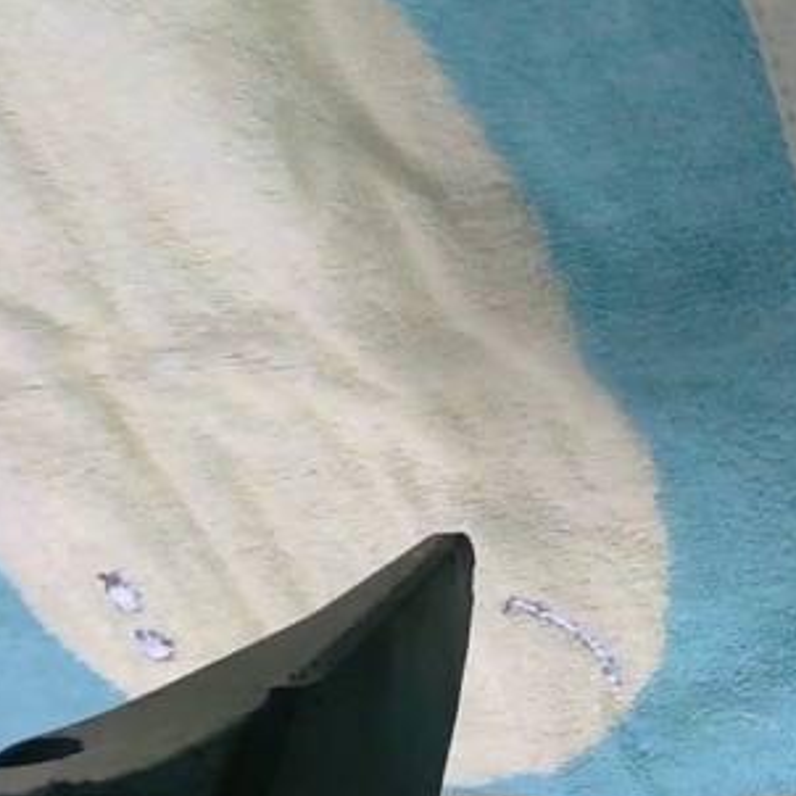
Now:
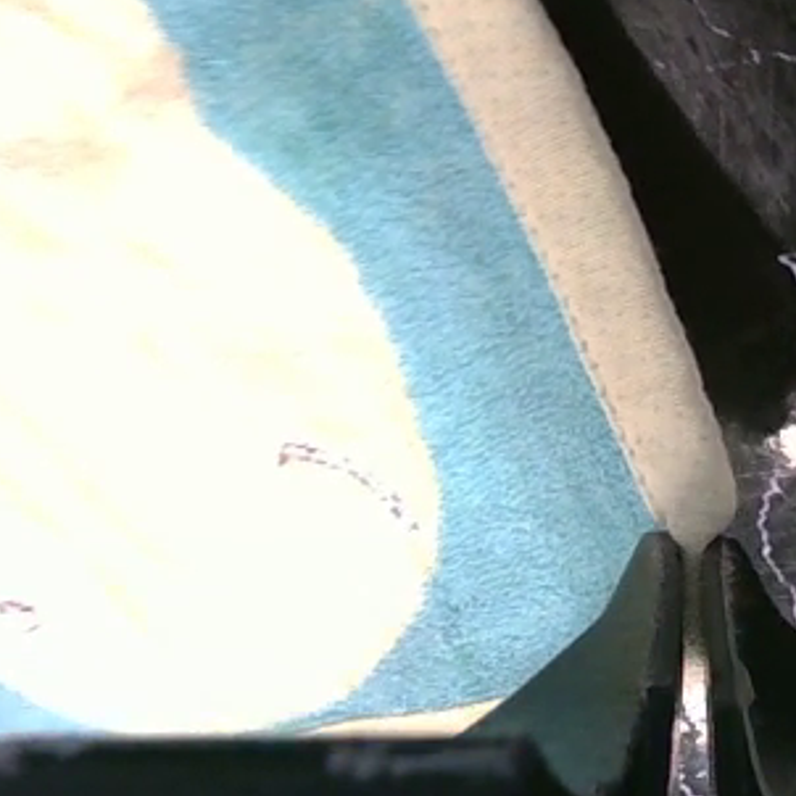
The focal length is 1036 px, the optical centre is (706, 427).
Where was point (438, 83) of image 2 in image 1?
[773, 111]
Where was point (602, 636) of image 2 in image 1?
on the gripper
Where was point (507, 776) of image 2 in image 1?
on the gripper
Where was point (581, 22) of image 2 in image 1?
out of view
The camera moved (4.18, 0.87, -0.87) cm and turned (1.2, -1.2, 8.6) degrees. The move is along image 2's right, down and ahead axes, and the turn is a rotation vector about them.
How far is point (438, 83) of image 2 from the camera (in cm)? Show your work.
In image 1: (773, 111)
Lens distortion: small
Corrected for the turn = (773, 111) rotated by (-1.2, 1.2, -8.6) degrees = (748, 126)
Shift in x = 748 − 438 = 310 px
Pixels from centre = 748 − 706 = 42 px
Depth = (focal length × move right − pixels from centre × move ahead) / shift = (1036 × 4.18 − 42 × (-0.87)) / 310 = (4330.48 − (-36.54)) / 310 = 4367.02 / 310 = 14.1 cm
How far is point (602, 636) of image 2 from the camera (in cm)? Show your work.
In image 1: it moves with the camera, so can't triangulate
Estimated depth ≈ 10.4 cm
